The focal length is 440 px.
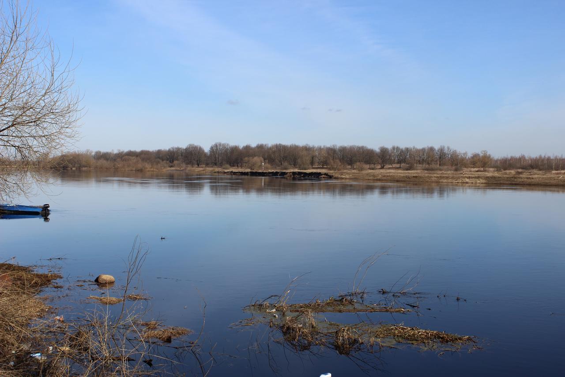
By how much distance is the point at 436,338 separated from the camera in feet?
22.3

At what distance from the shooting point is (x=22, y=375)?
15.5 ft

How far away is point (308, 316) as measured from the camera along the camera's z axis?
7.23 m

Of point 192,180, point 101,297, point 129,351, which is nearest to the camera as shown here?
point 129,351

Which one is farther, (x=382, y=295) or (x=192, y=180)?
(x=192, y=180)

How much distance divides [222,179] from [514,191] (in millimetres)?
33275

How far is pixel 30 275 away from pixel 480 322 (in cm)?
893

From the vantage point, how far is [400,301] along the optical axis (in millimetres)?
8531

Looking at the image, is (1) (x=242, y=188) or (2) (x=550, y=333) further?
(1) (x=242, y=188)

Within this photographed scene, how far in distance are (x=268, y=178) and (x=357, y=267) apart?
52.8 m

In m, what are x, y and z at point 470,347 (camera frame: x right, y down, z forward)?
(2.80, 2.36, 6.59)

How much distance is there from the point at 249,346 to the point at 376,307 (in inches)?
105

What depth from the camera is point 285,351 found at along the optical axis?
21.2 ft

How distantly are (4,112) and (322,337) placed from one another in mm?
6339

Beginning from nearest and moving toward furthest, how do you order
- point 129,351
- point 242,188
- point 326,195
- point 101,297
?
point 129,351 → point 101,297 → point 326,195 → point 242,188

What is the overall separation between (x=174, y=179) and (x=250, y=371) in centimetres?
4975

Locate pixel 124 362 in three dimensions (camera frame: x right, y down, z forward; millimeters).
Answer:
(-1784, 1961, 4984)

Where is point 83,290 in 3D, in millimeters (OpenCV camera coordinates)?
(-3960, 2030, 8805)

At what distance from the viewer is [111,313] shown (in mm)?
7492

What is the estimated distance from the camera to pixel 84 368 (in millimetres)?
5352

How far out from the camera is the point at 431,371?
19.6 ft

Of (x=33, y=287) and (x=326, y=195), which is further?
(x=326, y=195)

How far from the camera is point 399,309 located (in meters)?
8.02
